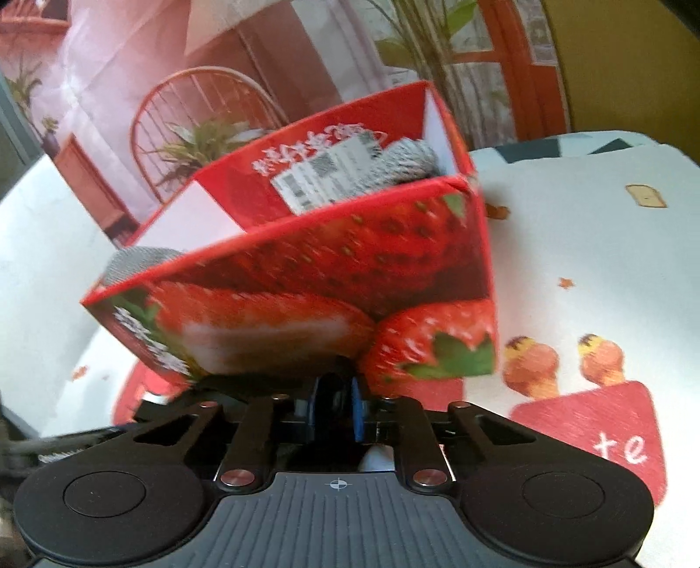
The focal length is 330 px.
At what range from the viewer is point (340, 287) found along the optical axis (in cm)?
14.5

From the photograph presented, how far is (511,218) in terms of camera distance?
0.26m

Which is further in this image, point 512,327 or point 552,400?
point 512,327

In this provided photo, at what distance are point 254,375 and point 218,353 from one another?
0.100 feet

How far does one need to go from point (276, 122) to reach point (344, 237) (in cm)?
53.7

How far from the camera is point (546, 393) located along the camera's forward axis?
0.503 ft

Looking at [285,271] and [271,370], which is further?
[271,370]

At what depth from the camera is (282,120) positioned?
1.758ft

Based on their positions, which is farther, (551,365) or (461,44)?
(461,44)

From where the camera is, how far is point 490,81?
1.293 ft

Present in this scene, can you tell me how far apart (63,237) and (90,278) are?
0.20 m

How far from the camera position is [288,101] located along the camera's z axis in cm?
50.6

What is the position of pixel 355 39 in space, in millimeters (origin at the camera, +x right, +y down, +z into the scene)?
(33, -431, 398)

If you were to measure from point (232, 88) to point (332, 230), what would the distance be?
0.56m

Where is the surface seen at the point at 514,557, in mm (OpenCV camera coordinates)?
(28, 39, 33)

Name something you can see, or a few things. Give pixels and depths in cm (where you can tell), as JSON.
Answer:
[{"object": "box", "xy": [333, 280], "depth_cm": 14.2}, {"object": "black mask", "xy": [328, 402]}]

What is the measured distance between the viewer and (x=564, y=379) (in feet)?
0.50

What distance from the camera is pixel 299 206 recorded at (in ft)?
1.22
